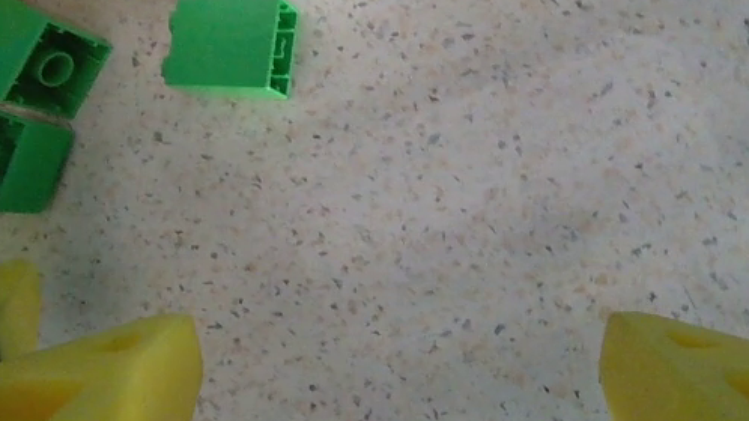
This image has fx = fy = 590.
Is a small leftward camera yaw a good way to centre the green lego seen at [2, 160]?

Yes

Put a dot at the midpoint of the green lego seen at [2, 160] and the green brick seen at [232, 42]: is the green brick seen at [232, 42] to the dot's left or right?

Right

If this photo were printed and then turned round through a half circle, which side would the green brick seen at [232, 42] be on, right or left?

Right

